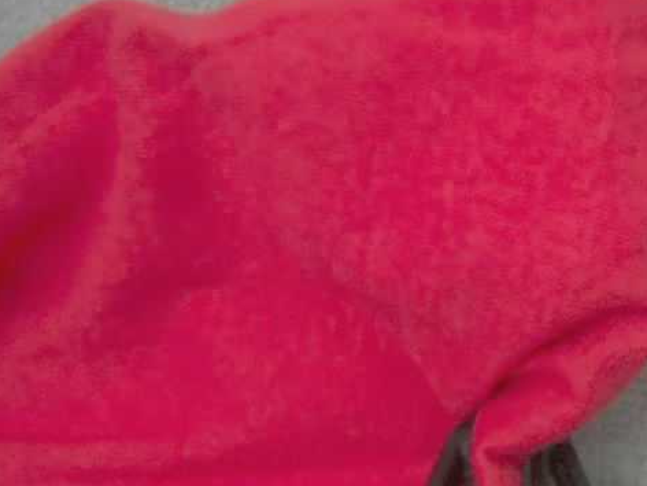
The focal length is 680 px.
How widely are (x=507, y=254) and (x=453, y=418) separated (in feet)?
0.087

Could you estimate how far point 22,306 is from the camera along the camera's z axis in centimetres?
12.8

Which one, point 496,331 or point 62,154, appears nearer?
point 496,331

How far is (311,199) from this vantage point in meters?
0.101

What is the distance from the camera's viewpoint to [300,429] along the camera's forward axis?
0.345 feet

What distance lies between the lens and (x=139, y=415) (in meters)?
0.119

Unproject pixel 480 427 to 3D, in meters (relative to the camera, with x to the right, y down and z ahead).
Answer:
(0.020, 0.024, 0.084)

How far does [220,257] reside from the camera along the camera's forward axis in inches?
4.57

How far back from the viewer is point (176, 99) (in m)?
0.112

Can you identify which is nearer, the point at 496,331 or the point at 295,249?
the point at 496,331

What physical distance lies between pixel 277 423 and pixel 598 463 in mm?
49

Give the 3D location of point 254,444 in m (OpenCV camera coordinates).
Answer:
(-0.010, 0.031, 0.108)

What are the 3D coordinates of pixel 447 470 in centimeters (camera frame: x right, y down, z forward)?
(1.5, 2.9, 8.3)

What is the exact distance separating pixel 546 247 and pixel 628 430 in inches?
1.26

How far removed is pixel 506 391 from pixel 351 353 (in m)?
0.027

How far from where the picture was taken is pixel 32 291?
0.416 feet

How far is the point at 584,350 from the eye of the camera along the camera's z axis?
0.081 meters

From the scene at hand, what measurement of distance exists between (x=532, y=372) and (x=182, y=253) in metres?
0.060

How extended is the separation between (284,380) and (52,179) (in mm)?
47

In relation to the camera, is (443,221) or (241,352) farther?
(241,352)

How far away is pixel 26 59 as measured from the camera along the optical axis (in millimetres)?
118
